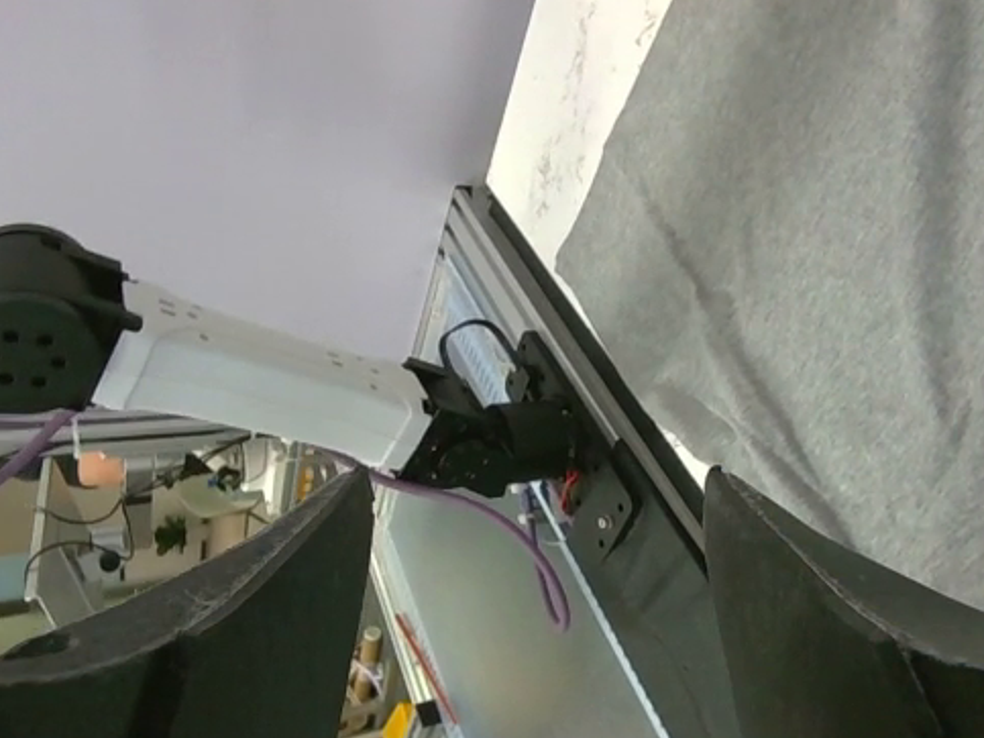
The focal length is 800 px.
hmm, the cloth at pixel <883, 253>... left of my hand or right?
That's right.
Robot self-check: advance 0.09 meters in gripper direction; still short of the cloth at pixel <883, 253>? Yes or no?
yes
